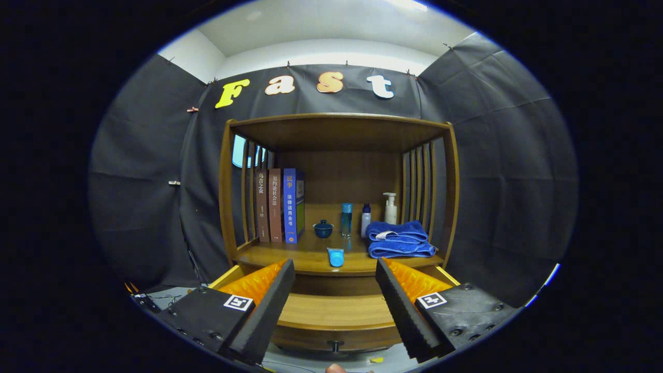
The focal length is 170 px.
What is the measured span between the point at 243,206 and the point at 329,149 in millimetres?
390

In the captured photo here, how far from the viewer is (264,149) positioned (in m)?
0.577

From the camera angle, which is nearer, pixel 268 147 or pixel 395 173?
pixel 268 147

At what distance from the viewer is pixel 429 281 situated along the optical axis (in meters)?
0.085

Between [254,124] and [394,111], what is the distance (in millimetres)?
1032

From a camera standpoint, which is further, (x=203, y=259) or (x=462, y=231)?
(x=203, y=259)

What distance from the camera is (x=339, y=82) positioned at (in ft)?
3.294

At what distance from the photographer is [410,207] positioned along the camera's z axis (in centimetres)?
57.1

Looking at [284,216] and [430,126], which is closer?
[430,126]

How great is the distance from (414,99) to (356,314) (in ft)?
4.923

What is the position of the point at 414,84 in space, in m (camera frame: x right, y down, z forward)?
(0.683, -1.081, 1.045)

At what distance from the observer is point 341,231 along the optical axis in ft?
2.135

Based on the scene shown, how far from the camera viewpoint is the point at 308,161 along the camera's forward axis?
0.660m

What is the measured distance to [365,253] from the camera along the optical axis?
433 mm

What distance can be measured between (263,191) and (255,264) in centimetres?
24.9

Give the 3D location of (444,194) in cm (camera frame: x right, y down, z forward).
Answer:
(65.8, 0.8, 87.2)

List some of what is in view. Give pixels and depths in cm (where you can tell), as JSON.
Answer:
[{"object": "small blue tube", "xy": [335, 256], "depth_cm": 36.7}, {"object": "pulled-out drawer", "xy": [331, 309]}, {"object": "pump bottle", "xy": [391, 209], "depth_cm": 57.9}]

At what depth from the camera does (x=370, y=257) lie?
40.8 centimetres
